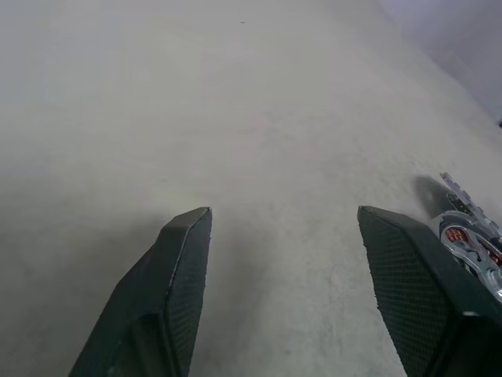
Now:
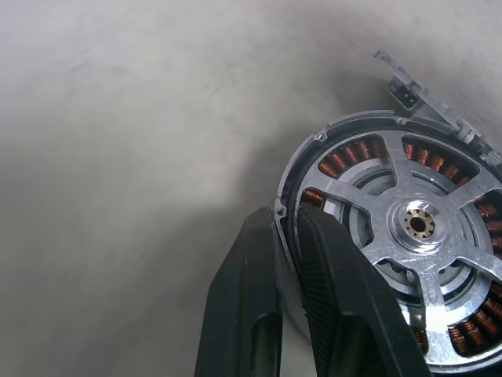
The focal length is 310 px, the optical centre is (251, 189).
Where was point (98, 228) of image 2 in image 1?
[310, 211]
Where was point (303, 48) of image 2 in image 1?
[406, 153]
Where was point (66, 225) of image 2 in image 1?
[293, 203]
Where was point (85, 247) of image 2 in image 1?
[304, 218]
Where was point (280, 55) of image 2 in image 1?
[394, 153]
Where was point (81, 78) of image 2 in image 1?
[291, 128]
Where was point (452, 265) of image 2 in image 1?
out of view
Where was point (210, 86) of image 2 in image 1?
[358, 157]
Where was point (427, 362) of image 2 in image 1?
out of view
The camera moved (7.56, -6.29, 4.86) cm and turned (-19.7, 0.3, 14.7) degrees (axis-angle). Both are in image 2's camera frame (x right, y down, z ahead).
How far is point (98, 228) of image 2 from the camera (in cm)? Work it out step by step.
Match in image 1: (310, 211)
Lens distortion: small
With the camera's turn undone = (310, 211) rotated by (19.7, -0.3, -14.7) degrees = (301, 87)
Parallax in x = 301 - 98 = 203 px
Pixels from centre = 301 - 251 = 50 px
Depth = (focal length × move right - pixels from centre × move ahead) / parallax = (310 × 7.56 - 50 × 4.86) / 203 = (2343.6 - 243) / 203 = 2100.6 / 203 = 10.3 cm
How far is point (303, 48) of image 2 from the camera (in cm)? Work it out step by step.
Match in image 1: (406, 153)
Lens distortion: small
With the camera's turn undone = (406, 153) rotated by (19.7, -0.3, -14.7) degrees = (394, -9)
Parallax in x = 394 - 303 = 91 px
Pixels from centre = 394 - 251 = 143 px
Depth = (focal length × move right - pixels from centre × move ahead) / parallax = (310 × 7.56 - 143 × 4.86) / 91 = (2343.6 - 694.98) / 91 = 1648.62 / 91 = 18.1 cm
